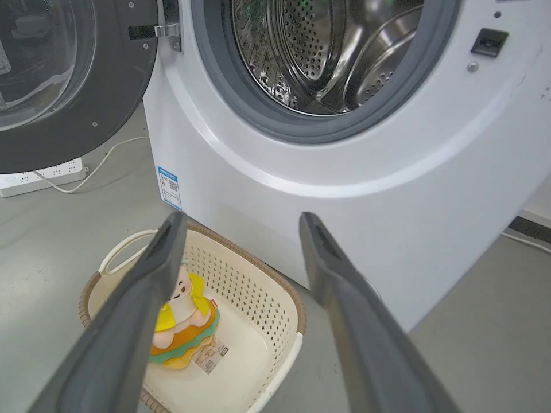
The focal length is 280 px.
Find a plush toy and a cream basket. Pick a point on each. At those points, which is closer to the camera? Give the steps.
Plush toy: at (189, 313), depth ~ 43.2 cm
Cream basket: at (260, 328), depth ~ 50.1 cm
Depths: 43.2 < 50.1
Answer: plush toy
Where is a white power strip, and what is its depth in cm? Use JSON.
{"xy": [15, 184], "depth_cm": 79.4}
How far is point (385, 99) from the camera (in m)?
0.316
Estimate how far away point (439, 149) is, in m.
0.303
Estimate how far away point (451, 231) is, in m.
0.324
